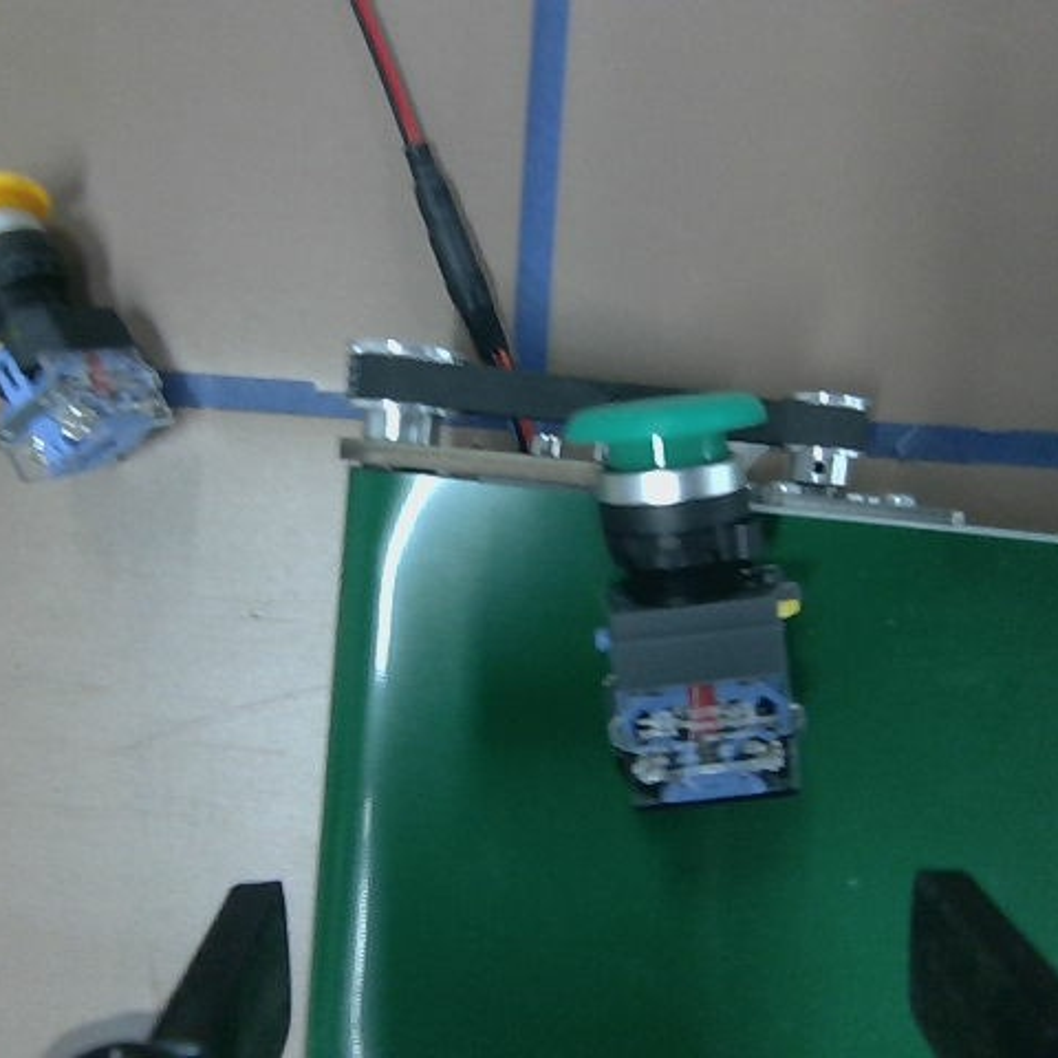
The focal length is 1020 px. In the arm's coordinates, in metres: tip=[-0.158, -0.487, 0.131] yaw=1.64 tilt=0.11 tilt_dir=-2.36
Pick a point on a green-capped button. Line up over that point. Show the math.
Green-capped button: at (664, 430)
Spot straight below the gripper: (591, 784)
Offset right in the picture ≈ 0.016 m
Offset up in the picture ≈ 0.076 m
Picture right, in the arm's axes = (cos(yaw), sin(yaw)) = (cos(1.64), sin(1.64)) = (-0.069, 0.998)
Picture up, in the arm's axes = (-sin(yaw), cos(yaw)) = (-0.998, -0.069)
Move = offset right · picture right + offset up · picture up = 0.016 · (-0.069, 0.998) + 0.076 · (-0.998, -0.069) = (-0.077, 0.011) m
Target = tip + move = (-0.158, -0.487) + (-0.077, 0.011) = (-0.235, -0.476) m
Distance to move = √((-0.077)² + 0.011²) = 0.078 m
Lined up before the move (within 0.02 m)? 0.078 ≥ 0.02, so no
